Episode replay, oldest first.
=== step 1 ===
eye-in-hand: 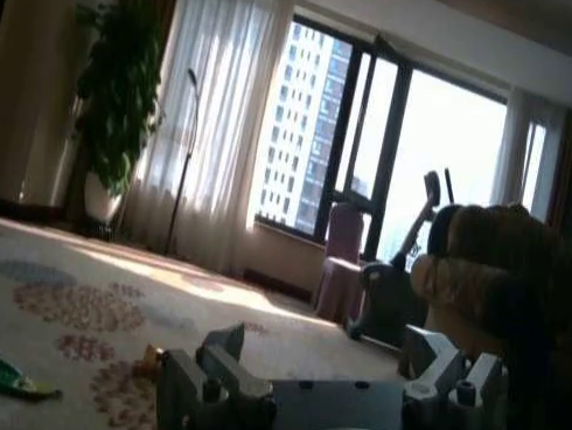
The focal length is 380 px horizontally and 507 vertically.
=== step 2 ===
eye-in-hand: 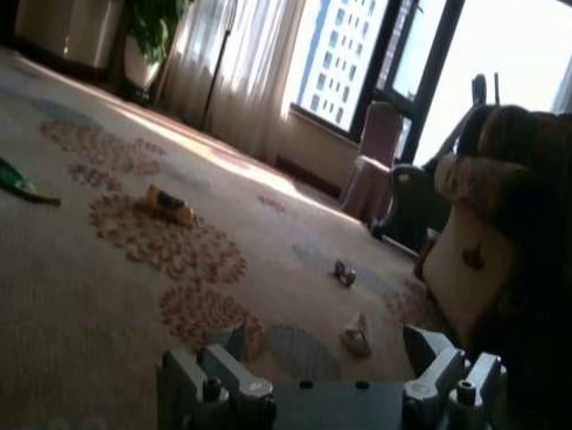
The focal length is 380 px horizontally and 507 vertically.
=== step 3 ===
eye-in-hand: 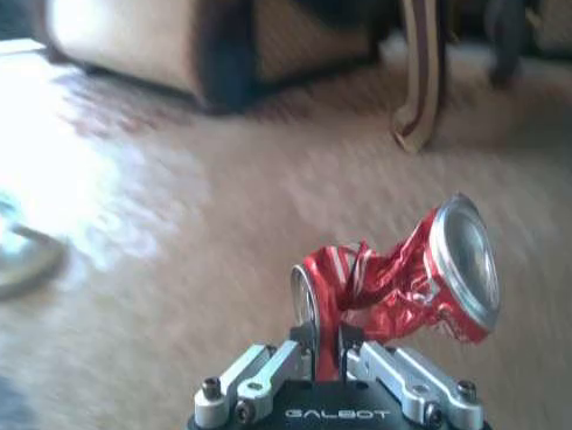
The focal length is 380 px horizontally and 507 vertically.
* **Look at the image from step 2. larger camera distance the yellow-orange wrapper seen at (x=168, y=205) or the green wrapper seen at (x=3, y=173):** The yellow-orange wrapper.
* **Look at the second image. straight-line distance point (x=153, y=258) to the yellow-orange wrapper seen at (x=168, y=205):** 36 cm.
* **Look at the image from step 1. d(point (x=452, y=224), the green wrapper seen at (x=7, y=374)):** 208 cm.
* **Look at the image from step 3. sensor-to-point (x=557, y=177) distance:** 68 cm.
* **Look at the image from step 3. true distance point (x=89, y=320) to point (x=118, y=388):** 10 cm.
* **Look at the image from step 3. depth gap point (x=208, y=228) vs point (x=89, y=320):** 14 cm.
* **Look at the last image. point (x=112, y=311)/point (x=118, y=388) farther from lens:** Point (x=112, y=311).
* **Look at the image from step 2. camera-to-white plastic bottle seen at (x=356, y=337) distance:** 125 cm.
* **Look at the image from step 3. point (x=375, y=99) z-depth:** 110 cm.
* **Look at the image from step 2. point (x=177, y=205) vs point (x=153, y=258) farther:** Point (x=177, y=205).
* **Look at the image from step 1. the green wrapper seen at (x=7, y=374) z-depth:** 111 cm.
